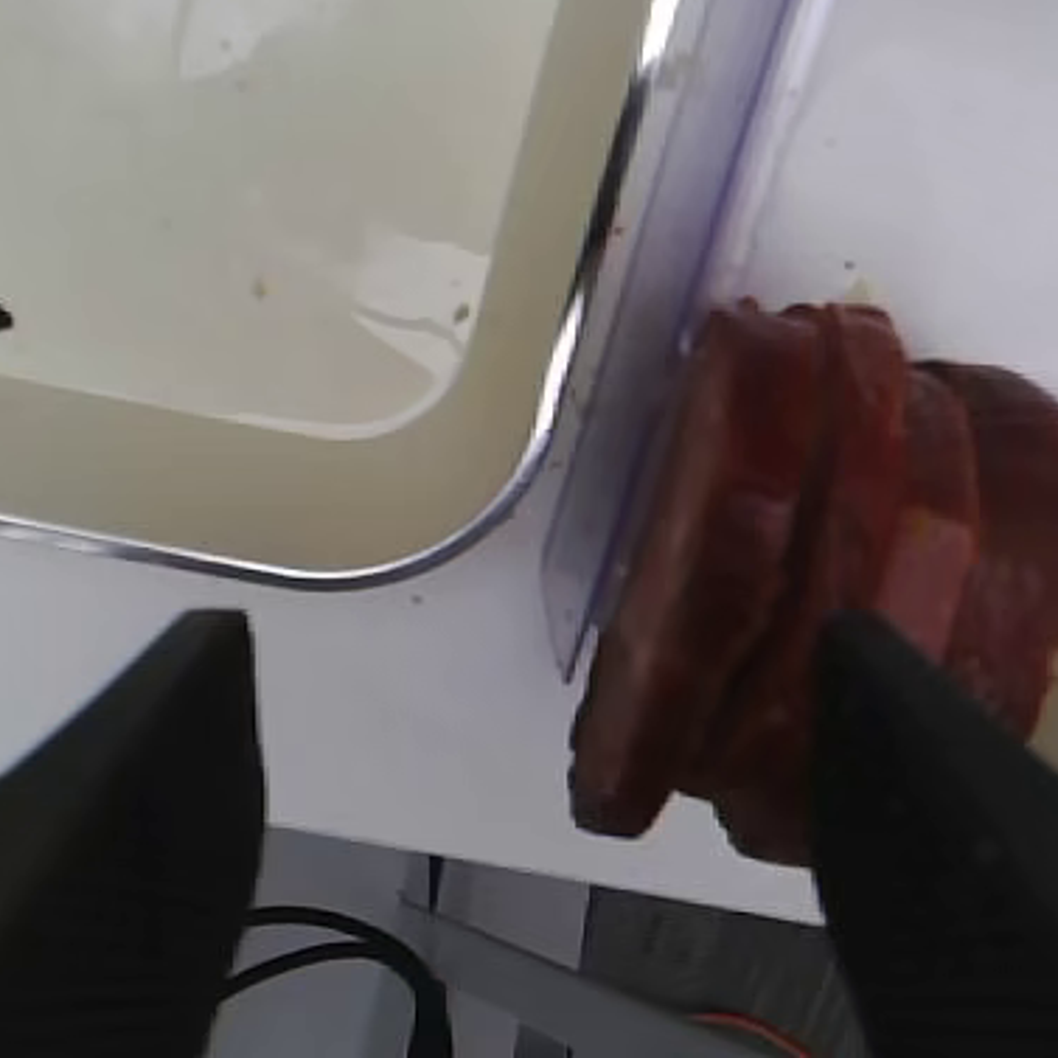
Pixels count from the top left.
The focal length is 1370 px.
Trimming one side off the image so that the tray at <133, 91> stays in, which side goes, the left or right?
right
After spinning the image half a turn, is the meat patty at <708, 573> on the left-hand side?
yes
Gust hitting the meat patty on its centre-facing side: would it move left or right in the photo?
right
